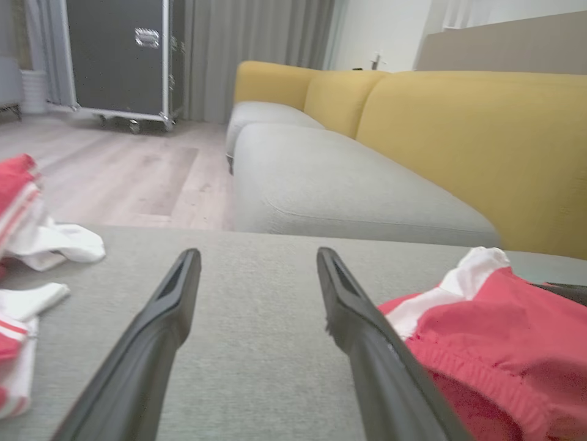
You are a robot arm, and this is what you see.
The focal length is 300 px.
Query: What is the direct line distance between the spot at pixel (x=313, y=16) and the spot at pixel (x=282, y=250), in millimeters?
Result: Approximately 3669 millimeters.
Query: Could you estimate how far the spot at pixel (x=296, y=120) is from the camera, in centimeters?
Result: Approximately 182.4 centimeters.
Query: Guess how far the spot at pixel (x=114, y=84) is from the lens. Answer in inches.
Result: Approximately 84.3 inches.
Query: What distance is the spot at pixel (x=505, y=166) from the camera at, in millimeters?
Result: Approximately 782 millimeters.
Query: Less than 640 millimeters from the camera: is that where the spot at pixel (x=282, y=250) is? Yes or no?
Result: Yes.
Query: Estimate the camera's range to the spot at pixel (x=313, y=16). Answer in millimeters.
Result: Approximately 3283 millimeters.
